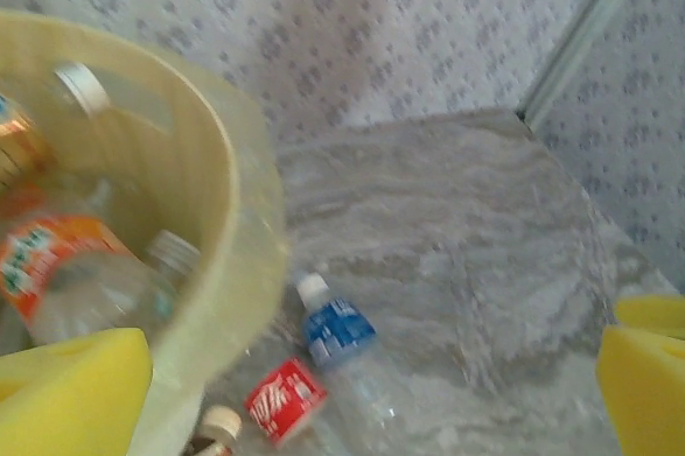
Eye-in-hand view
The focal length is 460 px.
> If the red-and-yellow label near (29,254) were slid to the white cap near (78,79), which way would it move in the image, down or up?
up
> Relative to the gripper, is the white cap near (78,79) on the right or the left in this photo?
left
> Say the robot moves its gripper 30 centimetres forward in the direction it's pointing. Would the fingertips end up short of where they'd be level with the red-and-yellow label?
nope
> Which lateral direction should the red-and-yellow label be displaced in so that it is horizontally centred in the frame, the camera remaining stationary?
right
> Would the fingertips undershoot the level of the white cap near (78,79) were the gripper moved 14 centimetres forward along its axis?
yep
